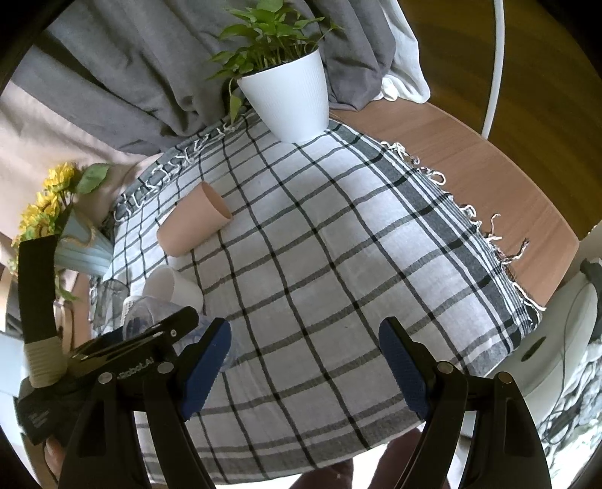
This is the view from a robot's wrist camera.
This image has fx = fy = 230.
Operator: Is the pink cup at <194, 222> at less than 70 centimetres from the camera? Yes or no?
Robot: Yes
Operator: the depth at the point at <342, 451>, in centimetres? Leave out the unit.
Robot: 17.1
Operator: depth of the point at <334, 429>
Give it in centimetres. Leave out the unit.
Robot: 18.5
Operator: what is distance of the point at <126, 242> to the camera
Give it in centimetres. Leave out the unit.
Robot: 42.8
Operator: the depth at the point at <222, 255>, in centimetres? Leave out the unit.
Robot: 31.8
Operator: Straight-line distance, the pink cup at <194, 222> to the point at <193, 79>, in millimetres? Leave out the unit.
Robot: 295
